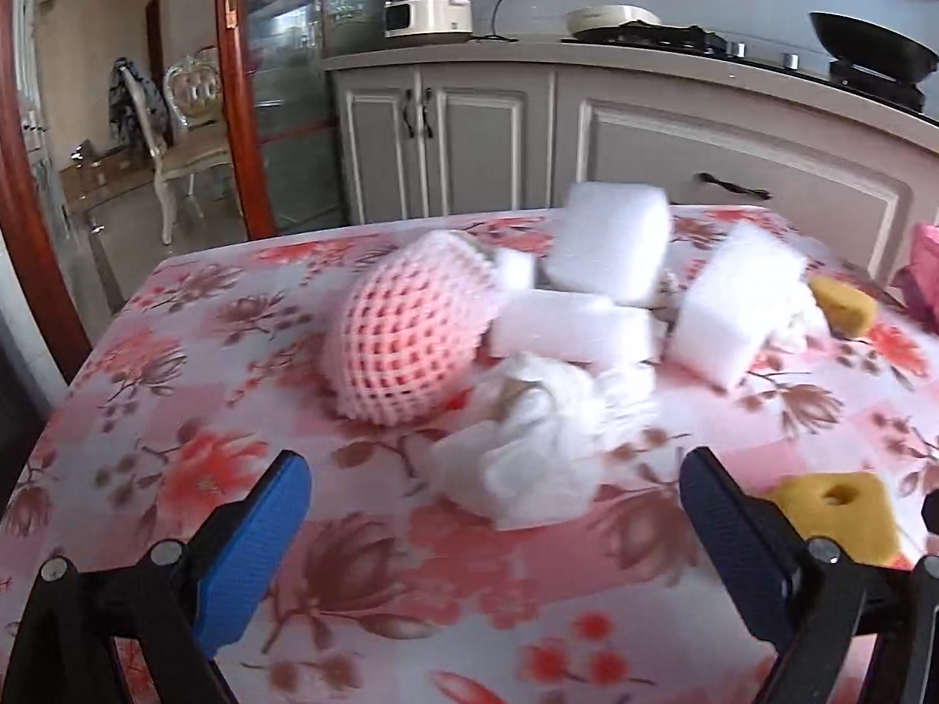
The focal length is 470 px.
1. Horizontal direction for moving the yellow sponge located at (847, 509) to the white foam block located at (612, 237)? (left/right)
left
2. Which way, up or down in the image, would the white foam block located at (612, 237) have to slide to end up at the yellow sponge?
down
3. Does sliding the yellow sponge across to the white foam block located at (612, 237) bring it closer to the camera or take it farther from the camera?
farther
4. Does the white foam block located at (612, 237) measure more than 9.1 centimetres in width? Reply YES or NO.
NO
